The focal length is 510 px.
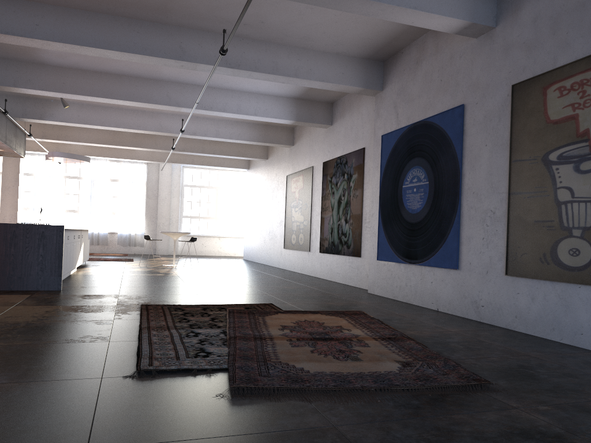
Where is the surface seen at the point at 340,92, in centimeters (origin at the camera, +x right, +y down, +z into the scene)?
(48, -292, 1064)

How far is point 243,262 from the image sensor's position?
1729cm

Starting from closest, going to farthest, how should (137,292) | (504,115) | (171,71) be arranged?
(504,115) → (137,292) → (171,71)

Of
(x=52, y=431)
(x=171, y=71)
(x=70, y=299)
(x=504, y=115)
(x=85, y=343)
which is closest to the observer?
(x=52, y=431)

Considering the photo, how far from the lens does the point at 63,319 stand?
5.11 meters

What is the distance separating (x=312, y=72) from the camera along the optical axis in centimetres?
828

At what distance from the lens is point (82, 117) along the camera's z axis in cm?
1242

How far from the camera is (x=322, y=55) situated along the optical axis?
8.34 m

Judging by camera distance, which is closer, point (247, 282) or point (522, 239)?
point (522, 239)

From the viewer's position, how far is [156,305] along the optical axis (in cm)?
624

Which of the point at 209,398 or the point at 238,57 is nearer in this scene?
the point at 209,398

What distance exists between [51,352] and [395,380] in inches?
98.5

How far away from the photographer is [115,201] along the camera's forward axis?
67.8ft

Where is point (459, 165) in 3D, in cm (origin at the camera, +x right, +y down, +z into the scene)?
(182, -86, 655)

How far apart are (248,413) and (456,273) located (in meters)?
4.48

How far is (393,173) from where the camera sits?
26.9ft

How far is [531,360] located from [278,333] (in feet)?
7.06

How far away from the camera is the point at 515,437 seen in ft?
7.96

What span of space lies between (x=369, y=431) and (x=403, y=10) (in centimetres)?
474

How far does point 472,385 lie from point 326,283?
287 inches

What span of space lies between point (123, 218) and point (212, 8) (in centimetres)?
1527

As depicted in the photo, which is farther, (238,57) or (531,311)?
(238,57)

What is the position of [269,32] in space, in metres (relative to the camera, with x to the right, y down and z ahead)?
(-0.72, -3.00, 7.65)
